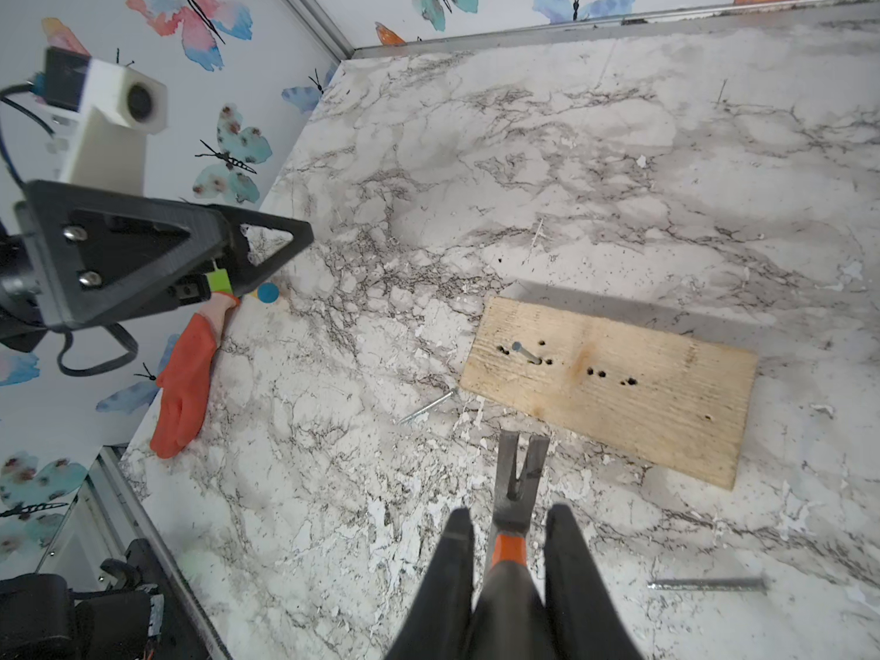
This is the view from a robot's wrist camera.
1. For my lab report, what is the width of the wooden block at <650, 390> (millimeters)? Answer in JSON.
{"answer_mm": 78}
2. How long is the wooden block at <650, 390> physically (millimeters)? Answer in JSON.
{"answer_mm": 196}
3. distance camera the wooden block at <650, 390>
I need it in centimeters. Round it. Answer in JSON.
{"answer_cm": 26}
